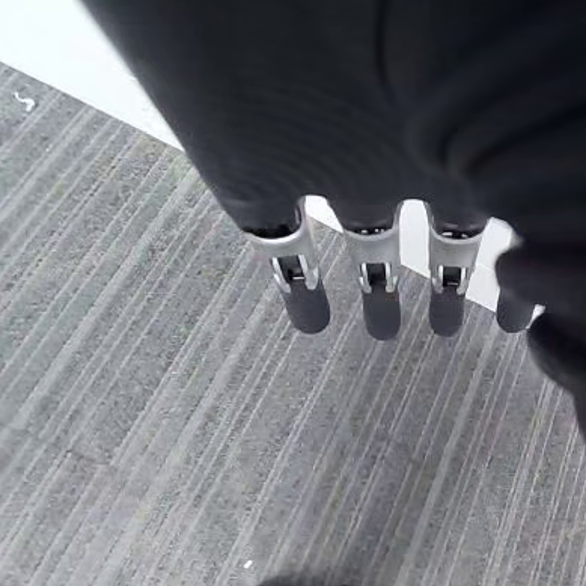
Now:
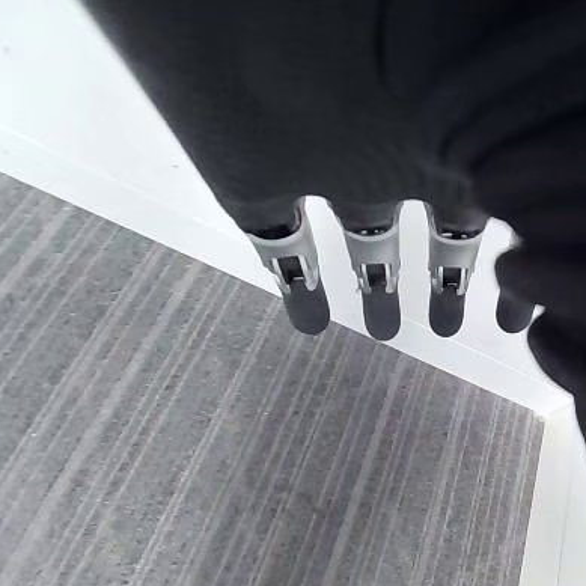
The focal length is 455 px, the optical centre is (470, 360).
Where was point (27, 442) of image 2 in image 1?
[169, 378]
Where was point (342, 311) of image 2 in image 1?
hidden
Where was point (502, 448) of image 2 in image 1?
out of view
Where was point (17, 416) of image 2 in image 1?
[159, 355]
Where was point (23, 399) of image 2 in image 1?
[164, 341]
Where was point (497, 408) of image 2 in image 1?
out of view
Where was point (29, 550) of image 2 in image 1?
[170, 473]
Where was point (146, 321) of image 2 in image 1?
[267, 275]
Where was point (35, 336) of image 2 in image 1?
[174, 284]
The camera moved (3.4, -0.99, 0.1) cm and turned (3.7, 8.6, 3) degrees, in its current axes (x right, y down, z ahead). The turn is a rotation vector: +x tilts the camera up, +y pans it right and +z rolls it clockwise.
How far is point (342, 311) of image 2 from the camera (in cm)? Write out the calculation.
Match in image 1: hidden, so can't triangulate
Depth by eye ≈ 62.7 cm
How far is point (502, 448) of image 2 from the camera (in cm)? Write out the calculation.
Match in image 1: out of view, so can't triangulate
Depth by eye ≈ 64.1 cm
